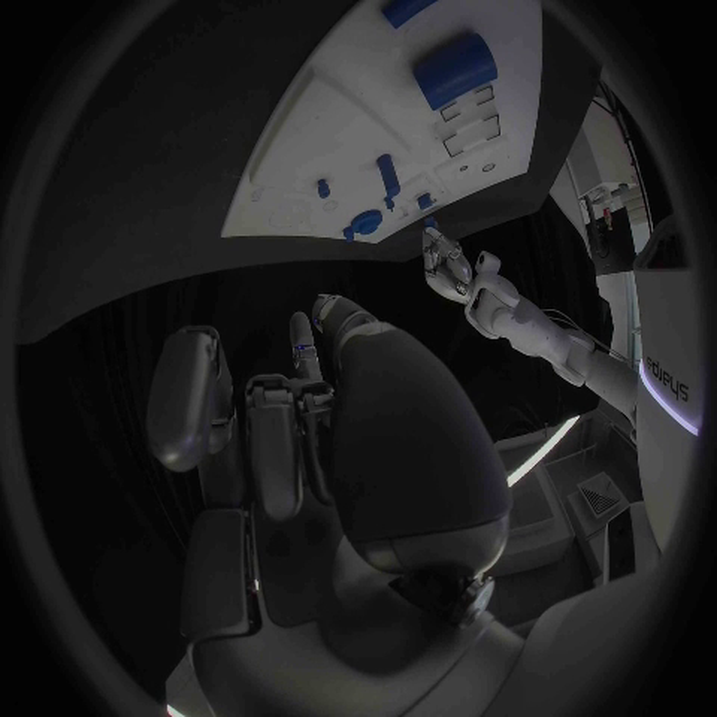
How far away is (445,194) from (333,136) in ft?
0.885

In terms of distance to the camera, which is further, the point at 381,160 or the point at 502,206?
the point at 502,206

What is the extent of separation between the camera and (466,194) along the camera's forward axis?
0.315 meters

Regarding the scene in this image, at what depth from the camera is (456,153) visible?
0.170 m

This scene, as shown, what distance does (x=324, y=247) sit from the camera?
413 millimetres

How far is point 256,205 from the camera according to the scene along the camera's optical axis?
0.199 meters

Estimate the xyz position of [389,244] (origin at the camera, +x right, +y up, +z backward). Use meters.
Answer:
(0.099, 0.253, -0.520)

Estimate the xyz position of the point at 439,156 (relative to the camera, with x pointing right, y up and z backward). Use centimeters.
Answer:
(11.4, 21.3, -19.8)

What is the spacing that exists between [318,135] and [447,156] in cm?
18.5

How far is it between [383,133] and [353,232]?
0.215 m

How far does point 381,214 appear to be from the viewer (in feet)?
1.069

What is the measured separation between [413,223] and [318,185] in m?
0.312

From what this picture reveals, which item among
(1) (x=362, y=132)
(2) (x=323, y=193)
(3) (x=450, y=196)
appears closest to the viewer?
(1) (x=362, y=132)

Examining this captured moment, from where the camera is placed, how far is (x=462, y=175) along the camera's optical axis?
245mm

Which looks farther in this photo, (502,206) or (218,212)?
(502,206)

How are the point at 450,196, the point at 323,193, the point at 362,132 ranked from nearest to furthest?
the point at 362,132 < the point at 323,193 < the point at 450,196

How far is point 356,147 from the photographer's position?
153mm

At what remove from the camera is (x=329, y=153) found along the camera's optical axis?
0.492 ft

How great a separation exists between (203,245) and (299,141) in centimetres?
19.6

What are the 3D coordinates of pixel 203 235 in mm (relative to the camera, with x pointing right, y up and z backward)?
(-199, 131, -203)

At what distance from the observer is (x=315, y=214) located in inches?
10.73

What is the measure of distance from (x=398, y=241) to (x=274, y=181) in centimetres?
42.9

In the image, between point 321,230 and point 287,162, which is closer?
point 287,162
